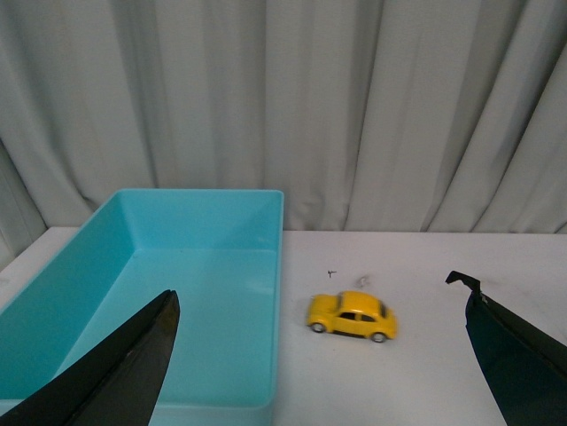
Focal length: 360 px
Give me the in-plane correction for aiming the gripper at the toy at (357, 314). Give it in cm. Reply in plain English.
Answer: Go 7.7 centimeters right and 23.0 centimeters down.
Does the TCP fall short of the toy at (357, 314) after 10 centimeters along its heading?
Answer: Yes.
